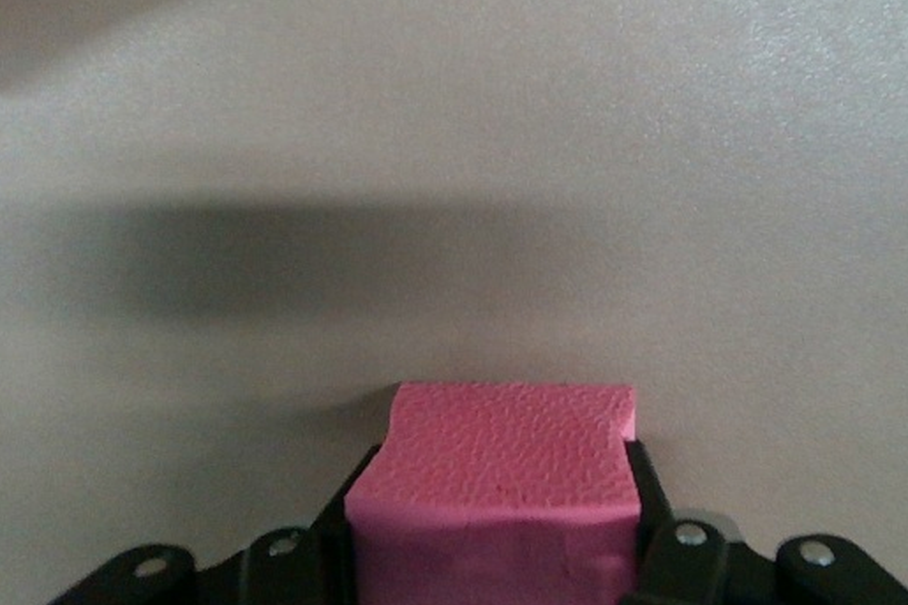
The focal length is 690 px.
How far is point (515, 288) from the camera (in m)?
0.169
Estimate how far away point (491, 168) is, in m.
0.166
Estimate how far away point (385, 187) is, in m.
0.167
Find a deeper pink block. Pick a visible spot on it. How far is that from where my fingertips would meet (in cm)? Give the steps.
Where the fingertips would meet: at (507, 469), depth ≈ 16.4 cm
Deeper pink block: at (491, 510), depth ≈ 11.7 cm
Forward = object depth − fingertip depth = 11.7 − 16.4 = -4.7 cm
Right of the fingertips ≈ 0.0 cm
Down from the fingertips ≈ -1.0 cm
Distance = √(forward² + right² + down²) = √((-4.7)² + 0.0² + (-1.0)²) = 4.8 cm
